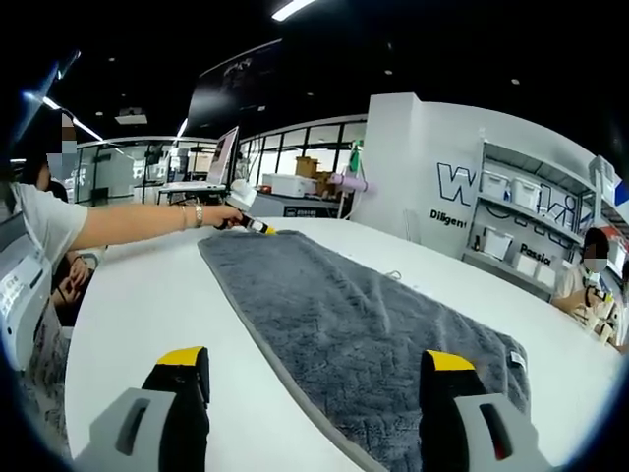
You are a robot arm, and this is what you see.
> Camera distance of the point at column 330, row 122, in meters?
I'd estimate 3.905 m.
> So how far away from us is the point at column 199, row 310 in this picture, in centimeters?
Roughly 23.7 cm from the viewpoint.
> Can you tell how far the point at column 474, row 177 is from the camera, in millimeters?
Somewhere near 2045 mm.
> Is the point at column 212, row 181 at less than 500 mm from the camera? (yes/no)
no
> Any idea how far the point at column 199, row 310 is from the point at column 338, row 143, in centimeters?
Looks like 451.5 cm.
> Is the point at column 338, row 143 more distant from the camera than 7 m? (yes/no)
no
